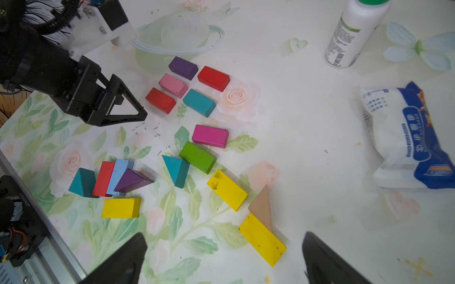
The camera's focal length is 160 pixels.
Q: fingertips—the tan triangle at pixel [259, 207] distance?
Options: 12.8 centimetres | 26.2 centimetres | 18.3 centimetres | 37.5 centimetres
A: 12.8 centimetres
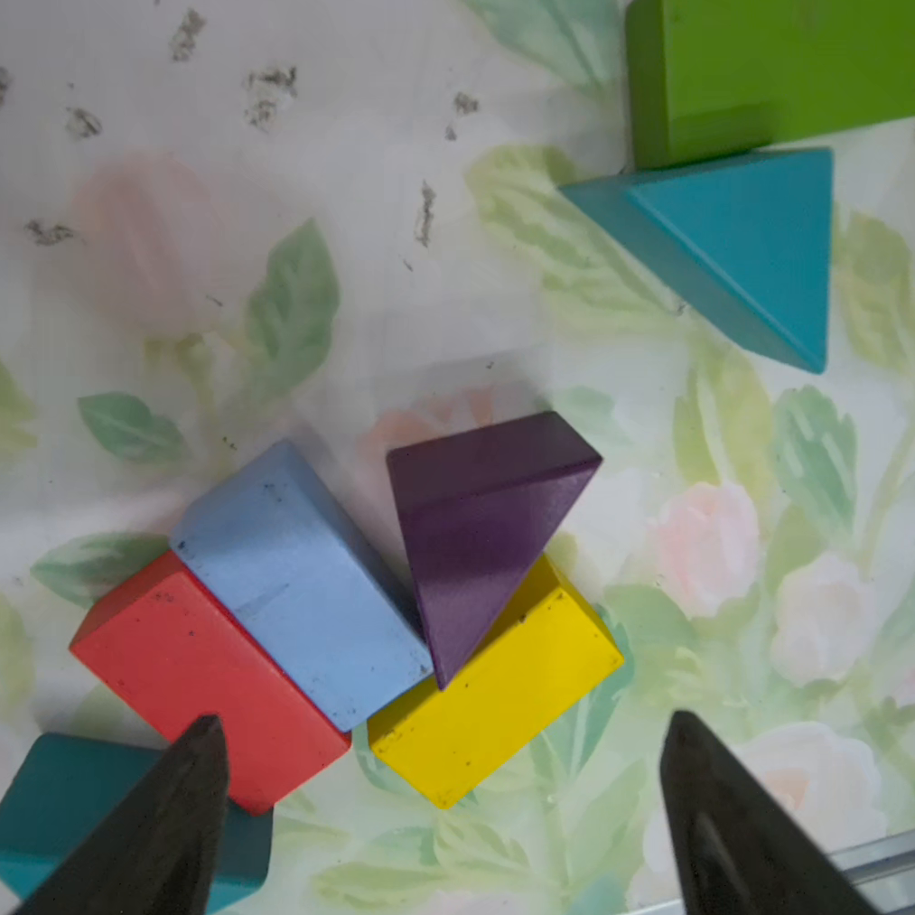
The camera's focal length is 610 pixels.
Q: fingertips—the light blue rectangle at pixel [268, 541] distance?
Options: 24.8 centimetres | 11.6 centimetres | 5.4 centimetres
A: 5.4 centimetres
